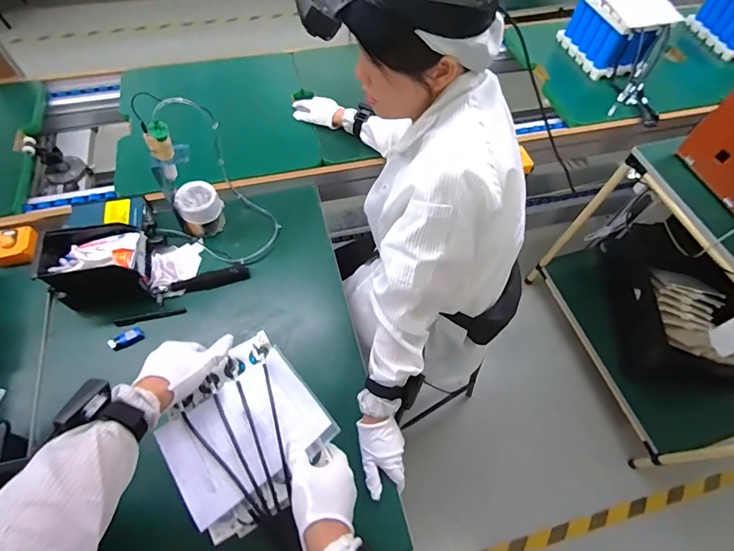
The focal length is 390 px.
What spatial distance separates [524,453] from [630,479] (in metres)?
0.364

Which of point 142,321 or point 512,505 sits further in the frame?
point 512,505

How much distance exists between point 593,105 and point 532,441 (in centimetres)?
127.5

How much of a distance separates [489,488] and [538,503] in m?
0.183

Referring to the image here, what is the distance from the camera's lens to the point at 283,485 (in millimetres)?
536

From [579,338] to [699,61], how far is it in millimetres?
1062

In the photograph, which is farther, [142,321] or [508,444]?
[508,444]

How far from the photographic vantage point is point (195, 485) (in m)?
0.524

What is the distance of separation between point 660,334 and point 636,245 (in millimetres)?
370

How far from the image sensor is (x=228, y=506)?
1.680ft

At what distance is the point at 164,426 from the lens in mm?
555

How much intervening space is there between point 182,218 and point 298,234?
0.267 metres

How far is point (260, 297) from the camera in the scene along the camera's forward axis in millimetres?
863

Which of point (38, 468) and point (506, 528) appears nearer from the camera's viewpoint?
point (38, 468)

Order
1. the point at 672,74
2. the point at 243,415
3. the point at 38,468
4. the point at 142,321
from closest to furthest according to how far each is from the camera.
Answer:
the point at 38,468 < the point at 243,415 < the point at 142,321 < the point at 672,74

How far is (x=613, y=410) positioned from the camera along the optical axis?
5.110ft

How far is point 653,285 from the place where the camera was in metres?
1.440

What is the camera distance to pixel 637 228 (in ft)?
5.041

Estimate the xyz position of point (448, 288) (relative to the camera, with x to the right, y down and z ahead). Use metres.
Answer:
(0.132, 0.021, 0.650)

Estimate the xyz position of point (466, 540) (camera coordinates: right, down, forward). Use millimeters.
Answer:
(391, 1049, 1564)

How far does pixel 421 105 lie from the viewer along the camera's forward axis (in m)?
0.589

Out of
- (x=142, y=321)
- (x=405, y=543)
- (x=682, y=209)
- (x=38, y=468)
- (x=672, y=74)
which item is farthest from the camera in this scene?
(x=672, y=74)

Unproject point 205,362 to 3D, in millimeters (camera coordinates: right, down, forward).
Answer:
(-236, 127, 569)
